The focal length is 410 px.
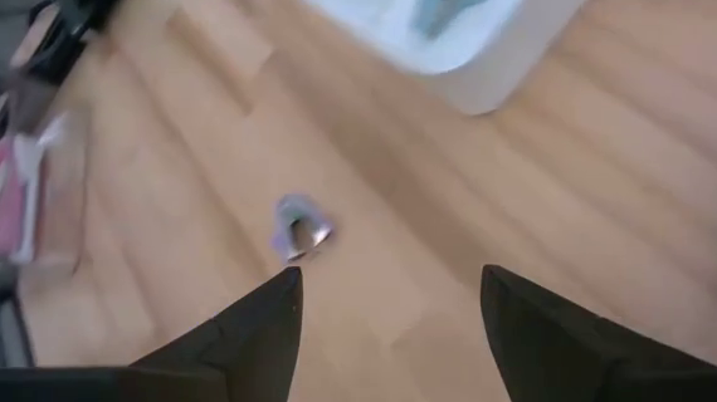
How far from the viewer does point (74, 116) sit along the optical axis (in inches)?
21.22

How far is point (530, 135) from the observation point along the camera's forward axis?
257mm

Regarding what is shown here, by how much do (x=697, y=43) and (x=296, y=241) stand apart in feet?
0.917

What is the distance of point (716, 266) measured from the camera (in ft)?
0.660

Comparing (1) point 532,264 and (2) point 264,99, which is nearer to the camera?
(1) point 532,264

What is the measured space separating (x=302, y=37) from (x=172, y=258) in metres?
0.243

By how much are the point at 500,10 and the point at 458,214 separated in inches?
4.85

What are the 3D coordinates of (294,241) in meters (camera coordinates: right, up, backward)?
(-0.050, -0.032, -0.320)

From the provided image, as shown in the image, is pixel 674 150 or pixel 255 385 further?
pixel 674 150

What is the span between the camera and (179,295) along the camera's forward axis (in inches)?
15.02

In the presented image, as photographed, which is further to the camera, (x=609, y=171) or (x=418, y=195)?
(x=418, y=195)

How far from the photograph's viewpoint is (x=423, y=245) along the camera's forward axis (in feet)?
0.906

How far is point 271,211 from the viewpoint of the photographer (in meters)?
0.347

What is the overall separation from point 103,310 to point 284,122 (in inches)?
11.58

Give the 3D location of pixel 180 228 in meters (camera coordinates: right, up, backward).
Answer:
(-0.175, -0.027, -0.399)

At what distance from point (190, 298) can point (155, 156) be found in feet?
0.548

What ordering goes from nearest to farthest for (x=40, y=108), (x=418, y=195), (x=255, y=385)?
1. (x=255, y=385)
2. (x=418, y=195)
3. (x=40, y=108)

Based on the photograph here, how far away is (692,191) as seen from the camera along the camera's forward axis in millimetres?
212

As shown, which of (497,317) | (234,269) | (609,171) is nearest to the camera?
(497,317)

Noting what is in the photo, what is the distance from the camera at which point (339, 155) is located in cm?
32.4

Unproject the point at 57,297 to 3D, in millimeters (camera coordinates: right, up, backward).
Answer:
(-366, -117, -484)

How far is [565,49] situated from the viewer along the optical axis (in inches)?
10.10

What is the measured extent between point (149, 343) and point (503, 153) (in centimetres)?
36.5
